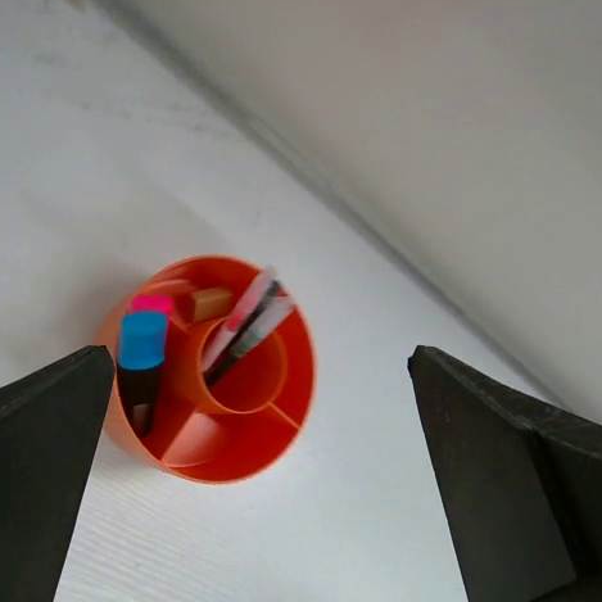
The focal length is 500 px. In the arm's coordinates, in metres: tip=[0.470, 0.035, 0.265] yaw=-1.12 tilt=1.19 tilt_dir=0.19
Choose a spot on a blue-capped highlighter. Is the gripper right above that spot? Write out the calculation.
Blue-capped highlighter: at (141, 342)
Going straight down, the gripper lands at: (72, 391)
Error right in the image ≈ 0.013 m
Error up in the image ≈ 0.024 m
Image right, in the arm's axes = (cos(yaw), sin(yaw)) = (cos(-1.12), sin(-1.12)) = (0.436, -0.900)
Image up, in the arm's axes = (-sin(yaw), cos(yaw)) = (0.900, 0.436)
Move = error right · image right + error up · image up = 0.013 · (0.436, -0.900) + 0.024 · (0.900, 0.436) = (0.027, -0.001) m
New position = tip + move = (0.470, 0.035) + (0.027, -0.001) = (0.497, 0.034) m
Distance to move = √(0.027² + (-0.001)²) = 0.027 m
Lined up (within 0.02 m)? 0.027 ≥ 0.02, so no
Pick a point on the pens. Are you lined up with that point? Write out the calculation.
Pens: at (257, 325)
Going straight down, the gripper lands at: (72, 391)
Error right in the image ≈ 0.074 m
Error up in the image ≈ 0.035 m
Image right, in the arm's axes = (cos(yaw), sin(yaw)) = (cos(-1.12), sin(-1.12)) = (0.436, -0.900)
Image up, in the arm's axes = (-sin(yaw), cos(yaw)) = (0.900, 0.436)
Move = error right · image right + error up · image up = 0.074 · (0.436, -0.900) + 0.035 · (0.900, 0.436) = (0.064, -0.051) m
New position = tip + move = (0.470, 0.035) + (0.064, -0.051) = (0.534, -0.016) m
Distance to move = √(0.064² + (-0.051)²) = 0.082 m
Lined up (within 0.02 m)? 0.082 ≥ 0.02, so no
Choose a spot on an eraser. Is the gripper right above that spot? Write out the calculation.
Eraser: at (209, 302)
Going straight down, the gripper lands at: (72, 391)
Error right in the image ≈ 0.083 m
Error up in the image ≈ 0.068 m
Image right, in the arm's axes = (cos(yaw), sin(yaw)) = (cos(-1.12), sin(-1.12)) = (0.436, -0.900)
Image up, in the arm's axes = (-sin(yaw), cos(yaw)) = (0.900, 0.436)
Move = error right · image right + error up · image up = 0.083 · (0.436, -0.900) + 0.068 · (0.900, 0.436) = (0.097, -0.045) m
New position = tip + move = (0.470, 0.035) + (0.097, -0.045) = (0.567, -0.010) m
Distance to move = √(0.097² + (-0.045)²) = 0.107 m
Lined up (within 0.02 m)? 0.107 ≥ 0.02, so no
